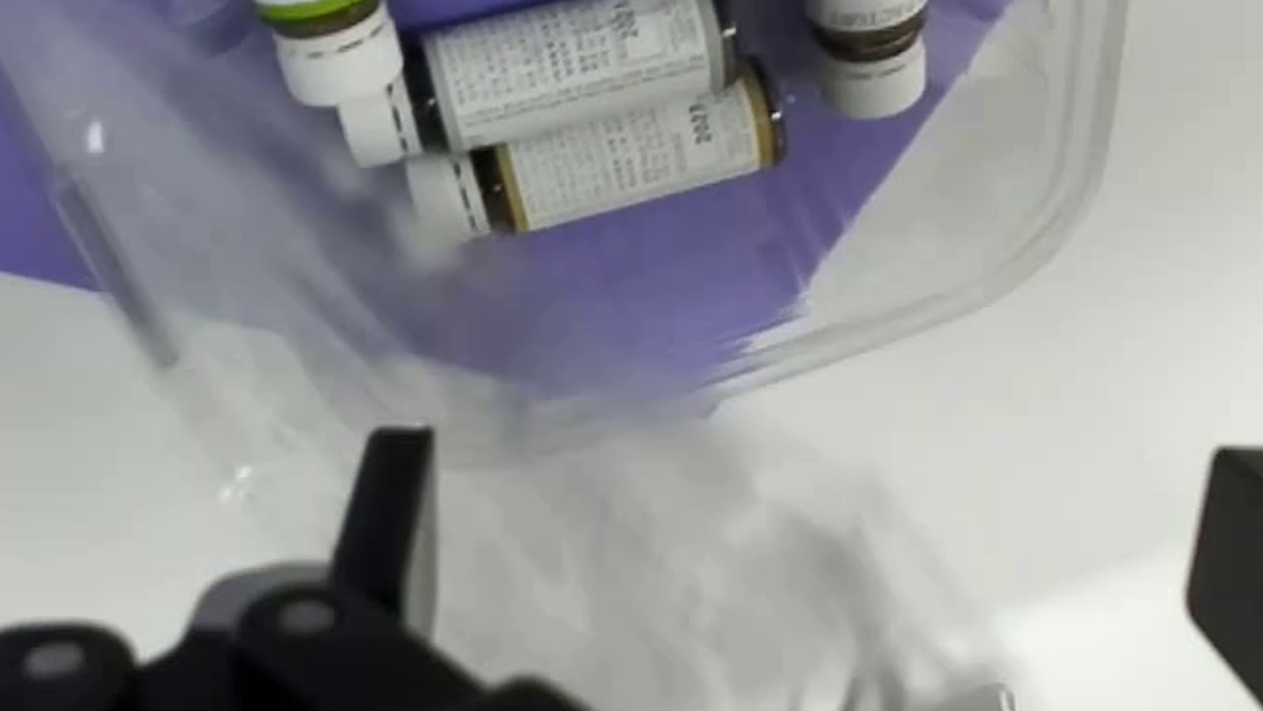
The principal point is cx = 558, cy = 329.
Operator: Locate the cylindrical white-capped vial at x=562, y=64 in 3D relative to the camera. Output x, y, z in inches, where the axes are x right, y down, z forward.
Robot: (0.0, -2.0, 10.6)
